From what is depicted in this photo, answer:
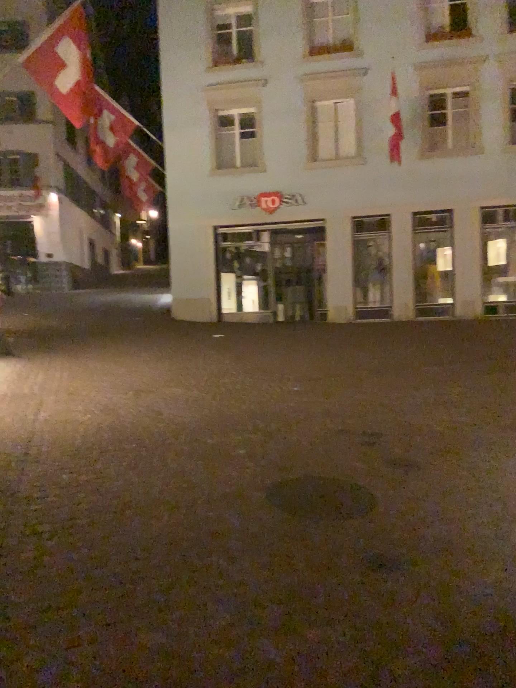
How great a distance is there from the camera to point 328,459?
173 inches

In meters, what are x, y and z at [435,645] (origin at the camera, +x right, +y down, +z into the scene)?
(0.71, 1.22, 2.26)

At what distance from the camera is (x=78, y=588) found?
2.67 meters

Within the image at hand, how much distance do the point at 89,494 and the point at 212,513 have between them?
2.86 ft

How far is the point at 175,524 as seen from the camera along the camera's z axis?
3.34 m

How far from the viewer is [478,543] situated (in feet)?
10.2

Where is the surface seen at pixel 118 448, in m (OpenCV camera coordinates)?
(-1.13, 0.91, 4.65)

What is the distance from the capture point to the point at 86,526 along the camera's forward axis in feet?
10.8

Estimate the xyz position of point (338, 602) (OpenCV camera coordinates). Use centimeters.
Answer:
(37, 119, 256)

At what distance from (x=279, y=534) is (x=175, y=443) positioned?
1800 millimetres

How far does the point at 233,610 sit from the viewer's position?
98.7 inches

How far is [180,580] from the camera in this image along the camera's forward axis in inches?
108

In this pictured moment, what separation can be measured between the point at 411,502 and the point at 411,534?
43 cm

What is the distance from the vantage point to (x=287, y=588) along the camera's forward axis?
2672 mm

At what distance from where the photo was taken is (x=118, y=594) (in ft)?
8.63
